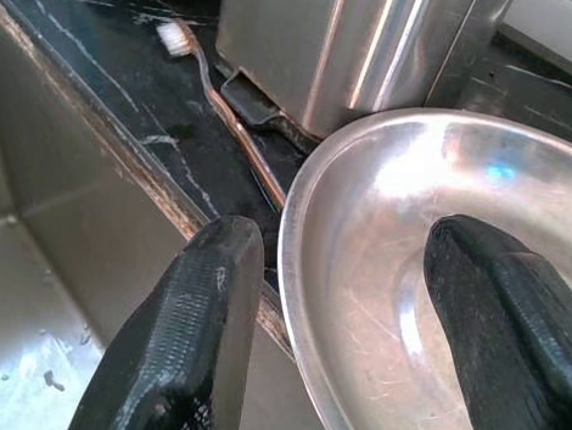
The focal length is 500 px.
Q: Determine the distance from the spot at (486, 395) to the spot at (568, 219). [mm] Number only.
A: 183
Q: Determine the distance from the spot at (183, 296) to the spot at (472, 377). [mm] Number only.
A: 48
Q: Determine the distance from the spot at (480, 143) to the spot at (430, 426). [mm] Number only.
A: 130
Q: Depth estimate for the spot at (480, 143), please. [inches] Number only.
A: 8.7
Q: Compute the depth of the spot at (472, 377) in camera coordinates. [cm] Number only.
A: 7.8
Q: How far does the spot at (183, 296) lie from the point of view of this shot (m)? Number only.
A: 0.069
